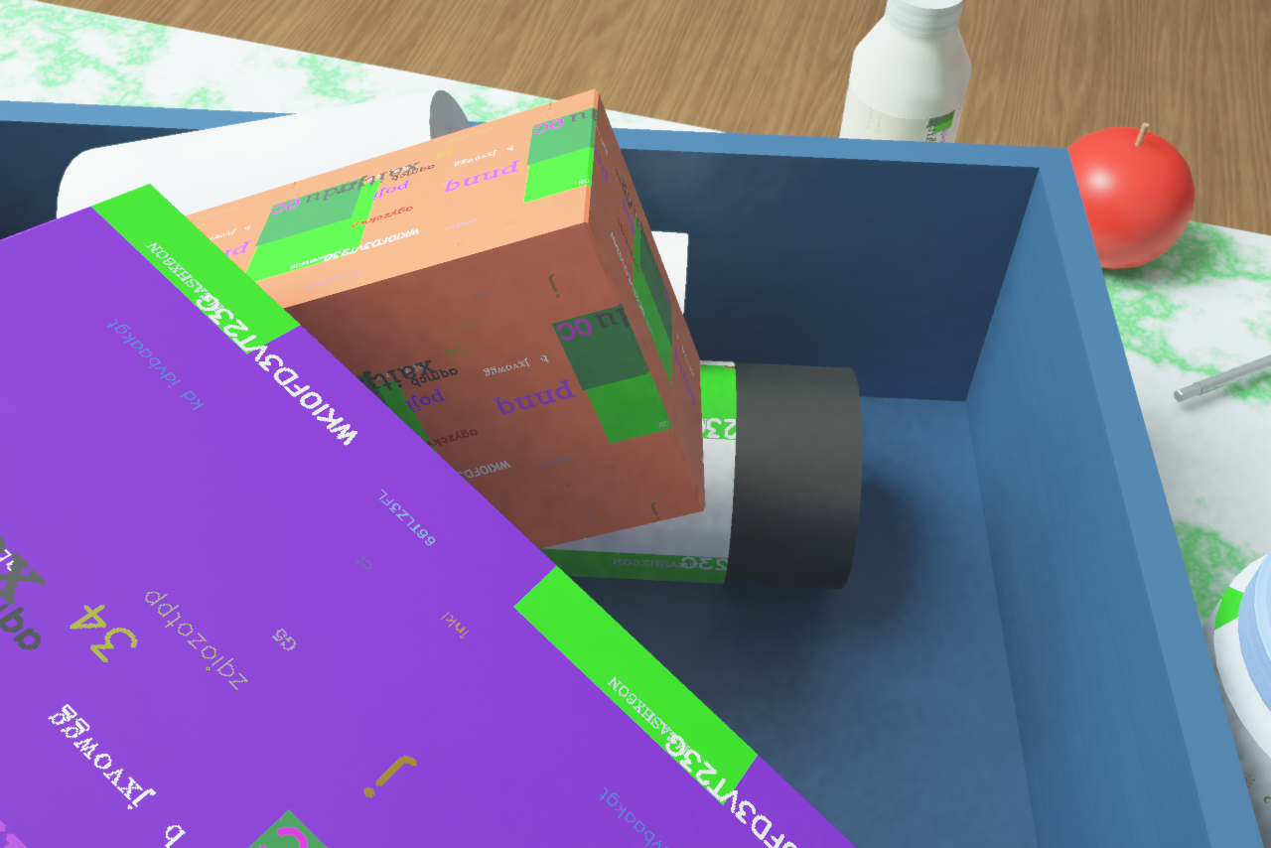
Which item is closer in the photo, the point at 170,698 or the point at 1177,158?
the point at 170,698

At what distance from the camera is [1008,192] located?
44.1 centimetres

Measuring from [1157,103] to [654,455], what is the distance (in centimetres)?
163.5

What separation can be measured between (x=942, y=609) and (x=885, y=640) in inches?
1.01

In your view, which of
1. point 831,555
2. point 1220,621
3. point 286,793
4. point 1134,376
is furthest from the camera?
point 1134,376

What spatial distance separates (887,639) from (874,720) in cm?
3.2

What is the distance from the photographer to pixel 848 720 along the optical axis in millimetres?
427

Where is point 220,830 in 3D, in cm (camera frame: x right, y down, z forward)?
(-6.2, 6.1, 19.4)

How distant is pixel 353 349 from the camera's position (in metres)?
0.300

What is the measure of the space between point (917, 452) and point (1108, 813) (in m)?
0.187

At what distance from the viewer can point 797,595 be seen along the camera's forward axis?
459 mm

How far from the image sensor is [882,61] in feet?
1.747

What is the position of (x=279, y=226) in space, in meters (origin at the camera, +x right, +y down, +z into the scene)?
(-0.090, -0.050, 0.327)

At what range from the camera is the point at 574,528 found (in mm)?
337

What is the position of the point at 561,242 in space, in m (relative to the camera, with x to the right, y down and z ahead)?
(-0.016, -0.039, 0.281)

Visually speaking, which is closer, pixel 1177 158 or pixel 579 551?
pixel 579 551

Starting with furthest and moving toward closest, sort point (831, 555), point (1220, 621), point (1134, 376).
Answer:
point (1134, 376) > point (831, 555) > point (1220, 621)

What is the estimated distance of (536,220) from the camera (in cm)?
28.5

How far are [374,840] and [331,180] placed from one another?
7.48 inches

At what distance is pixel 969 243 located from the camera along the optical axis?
1.507 feet

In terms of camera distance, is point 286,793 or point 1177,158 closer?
point 286,793

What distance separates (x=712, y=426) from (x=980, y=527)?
13.0cm

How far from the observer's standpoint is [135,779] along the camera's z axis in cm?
19.2
